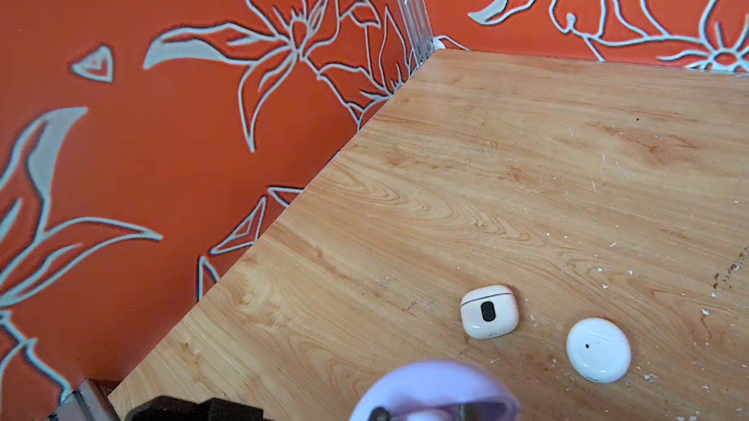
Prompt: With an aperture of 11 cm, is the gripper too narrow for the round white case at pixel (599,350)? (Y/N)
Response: N

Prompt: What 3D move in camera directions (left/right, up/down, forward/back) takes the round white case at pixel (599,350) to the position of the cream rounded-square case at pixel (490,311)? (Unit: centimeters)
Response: left: 8.2 / up: 1.7 / forward: 4.6

